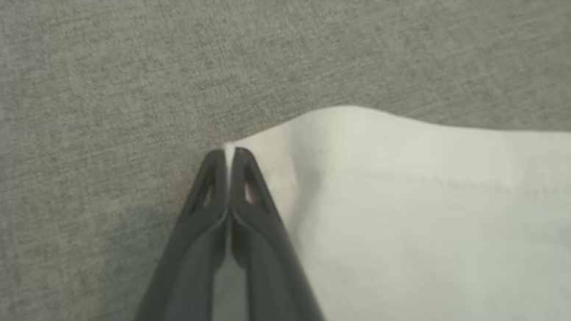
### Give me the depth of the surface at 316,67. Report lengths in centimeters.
around 10.7 cm

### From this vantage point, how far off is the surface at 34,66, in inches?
around 3.6 in

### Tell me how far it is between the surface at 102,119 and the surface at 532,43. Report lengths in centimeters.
around 13.4 cm

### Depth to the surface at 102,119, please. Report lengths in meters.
around 0.090 m

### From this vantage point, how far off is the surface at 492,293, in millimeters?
around 101 mm

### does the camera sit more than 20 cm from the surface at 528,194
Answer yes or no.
no

